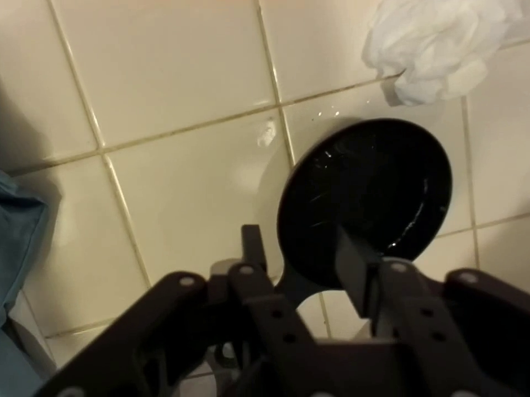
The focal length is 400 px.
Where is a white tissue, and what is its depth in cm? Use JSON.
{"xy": [435, 39], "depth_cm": 22.4}
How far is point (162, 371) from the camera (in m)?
0.10
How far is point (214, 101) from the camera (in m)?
0.25
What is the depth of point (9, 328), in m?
0.29
